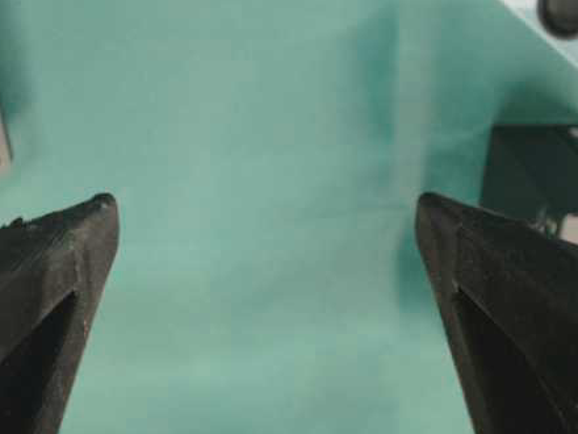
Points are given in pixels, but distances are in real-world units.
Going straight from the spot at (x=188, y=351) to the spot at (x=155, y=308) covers 1.4 inches.
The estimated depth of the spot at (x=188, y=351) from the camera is 18.2 inches.
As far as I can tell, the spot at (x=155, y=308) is 17.5 inches from the camera.
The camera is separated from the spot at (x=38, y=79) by 14.6 inches.
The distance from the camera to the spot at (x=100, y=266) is 6.1 inches.
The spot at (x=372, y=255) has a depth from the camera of 17.7 inches.
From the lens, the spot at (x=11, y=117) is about 14.9 inches away.
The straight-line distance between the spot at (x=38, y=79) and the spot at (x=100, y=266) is 9.5 inches.
